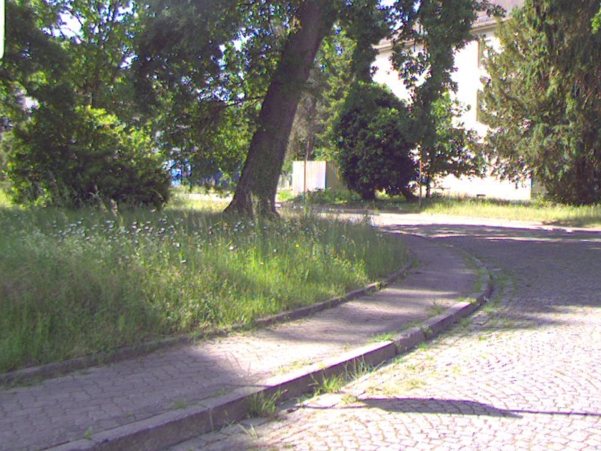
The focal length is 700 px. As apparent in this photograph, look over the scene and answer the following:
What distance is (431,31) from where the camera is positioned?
12.8m

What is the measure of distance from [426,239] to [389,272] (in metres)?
6.82

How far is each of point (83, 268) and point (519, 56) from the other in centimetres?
3193

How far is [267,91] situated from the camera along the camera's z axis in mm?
19343

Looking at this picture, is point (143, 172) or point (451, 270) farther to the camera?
point (143, 172)

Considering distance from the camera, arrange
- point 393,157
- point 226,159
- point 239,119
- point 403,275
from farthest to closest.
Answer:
point 393,157
point 239,119
point 226,159
point 403,275

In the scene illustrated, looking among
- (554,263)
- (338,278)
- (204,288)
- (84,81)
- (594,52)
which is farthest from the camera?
(84,81)

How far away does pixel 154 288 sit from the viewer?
22.7 ft

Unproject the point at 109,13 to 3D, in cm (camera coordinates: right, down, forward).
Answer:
(-1121, -1195, 4069)

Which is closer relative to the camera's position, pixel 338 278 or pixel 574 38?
pixel 338 278

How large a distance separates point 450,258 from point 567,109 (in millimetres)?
20354

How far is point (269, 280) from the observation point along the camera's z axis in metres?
8.28

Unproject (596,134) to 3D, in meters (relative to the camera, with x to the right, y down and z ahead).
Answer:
(12.79, -3.80, 30.21)

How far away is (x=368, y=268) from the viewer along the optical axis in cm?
1046

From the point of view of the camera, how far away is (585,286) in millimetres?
10650

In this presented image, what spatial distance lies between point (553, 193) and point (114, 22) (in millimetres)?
24181

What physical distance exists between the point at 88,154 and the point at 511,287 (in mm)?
17099

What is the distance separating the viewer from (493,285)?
35.5ft

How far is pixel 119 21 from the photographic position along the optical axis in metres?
36.4

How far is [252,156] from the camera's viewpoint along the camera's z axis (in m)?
19.5

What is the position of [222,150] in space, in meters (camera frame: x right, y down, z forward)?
(-2.22, -2.04, 19.93)

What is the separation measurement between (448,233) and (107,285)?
48.9 ft

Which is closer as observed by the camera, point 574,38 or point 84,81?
point 574,38
